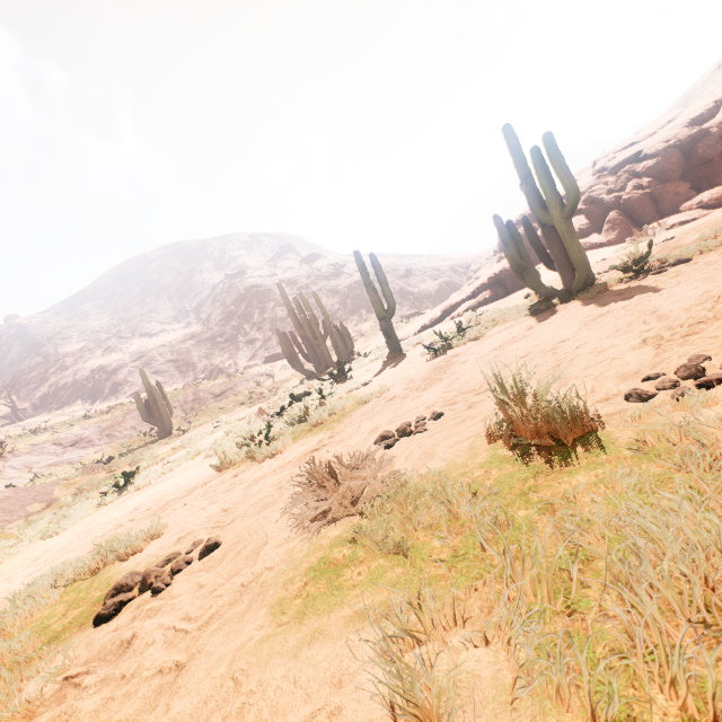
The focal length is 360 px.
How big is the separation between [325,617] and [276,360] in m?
35.1

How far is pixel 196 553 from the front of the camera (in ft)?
9.39

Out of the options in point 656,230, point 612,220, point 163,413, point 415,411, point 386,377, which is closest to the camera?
point 415,411

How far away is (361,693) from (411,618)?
0.90 feet

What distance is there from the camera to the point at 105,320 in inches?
2795

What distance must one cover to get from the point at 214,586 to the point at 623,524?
2228mm

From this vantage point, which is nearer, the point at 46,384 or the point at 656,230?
the point at 656,230

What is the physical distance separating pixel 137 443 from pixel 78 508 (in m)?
15.3

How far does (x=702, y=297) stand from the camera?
3.60 meters

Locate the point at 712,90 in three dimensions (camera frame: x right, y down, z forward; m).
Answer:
(53.23, -40.93, 54.69)

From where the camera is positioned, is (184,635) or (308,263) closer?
(184,635)

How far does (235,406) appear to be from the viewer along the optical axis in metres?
25.1

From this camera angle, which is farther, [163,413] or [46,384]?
[46,384]

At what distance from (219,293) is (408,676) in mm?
71229

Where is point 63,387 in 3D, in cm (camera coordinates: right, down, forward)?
(-4308, 384, 5231)

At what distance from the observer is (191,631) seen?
6.04ft

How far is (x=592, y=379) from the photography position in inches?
109

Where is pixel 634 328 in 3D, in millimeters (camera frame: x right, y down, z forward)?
(2728, -321, 3600)

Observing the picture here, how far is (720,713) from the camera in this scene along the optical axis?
2.32ft

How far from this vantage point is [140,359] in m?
53.9

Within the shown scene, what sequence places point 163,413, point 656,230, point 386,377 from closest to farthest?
point 386,377, point 656,230, point 163,413

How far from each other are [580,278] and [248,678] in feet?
26.4

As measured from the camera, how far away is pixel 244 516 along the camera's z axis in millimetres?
3273
